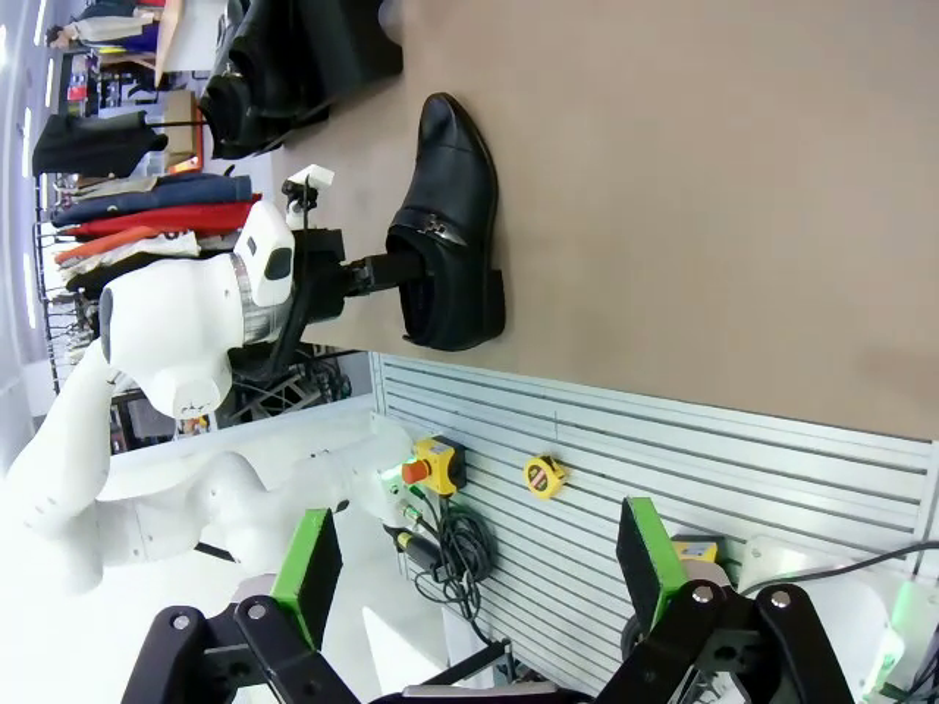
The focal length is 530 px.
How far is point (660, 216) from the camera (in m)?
0.388
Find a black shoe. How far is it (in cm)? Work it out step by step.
Location: (455, 307)
Endpoints: (392, 225), (493, 219)
Apparent size = √((493 - 392)² + (225 - 219)²) = 101 px
True size ≈ 10.2 cm
Distance = focal length · true size / apparent size = 530 · 10.2 / 101 = 53.5 cm
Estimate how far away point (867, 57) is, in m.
0.228
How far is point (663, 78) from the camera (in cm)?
35.2
